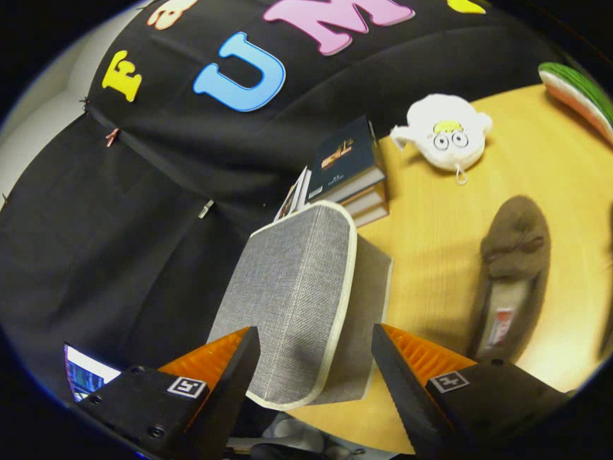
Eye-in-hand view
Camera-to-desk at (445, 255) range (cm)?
approx. 29.9 cm
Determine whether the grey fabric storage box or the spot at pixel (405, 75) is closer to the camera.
the grey fabric storage box
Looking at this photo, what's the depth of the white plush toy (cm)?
approx. 30.9 cm
